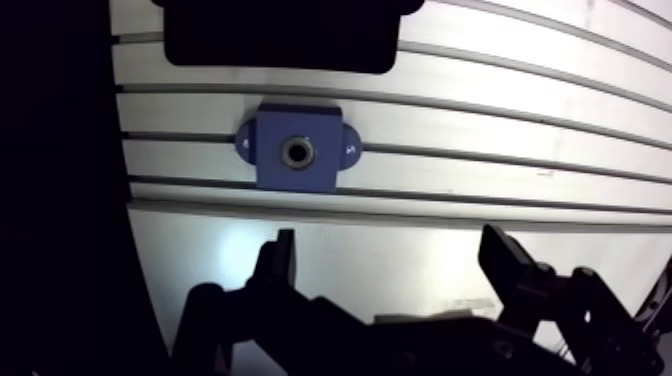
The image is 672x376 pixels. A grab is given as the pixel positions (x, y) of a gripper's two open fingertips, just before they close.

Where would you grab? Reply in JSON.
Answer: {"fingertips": [[251, 142], [346, 147]]}

